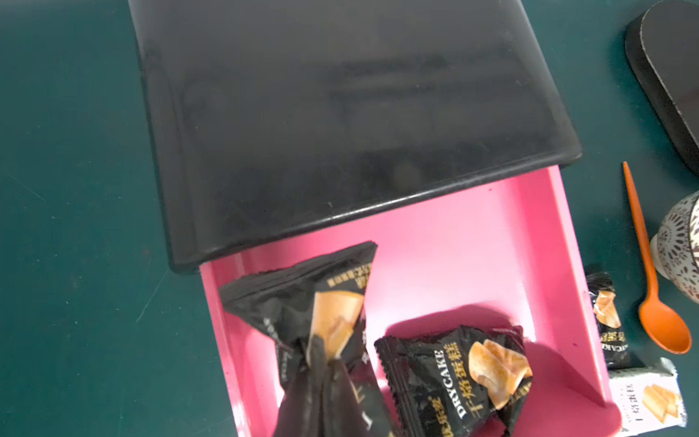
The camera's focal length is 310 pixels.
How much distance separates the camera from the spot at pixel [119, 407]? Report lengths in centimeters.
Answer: about 24.8 cm
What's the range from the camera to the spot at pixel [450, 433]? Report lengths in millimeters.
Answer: about 162 mm
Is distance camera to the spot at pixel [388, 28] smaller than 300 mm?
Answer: yep
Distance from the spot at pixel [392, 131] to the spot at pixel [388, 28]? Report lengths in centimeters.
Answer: about 4.4 cm
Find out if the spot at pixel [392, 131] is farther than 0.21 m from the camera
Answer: nope
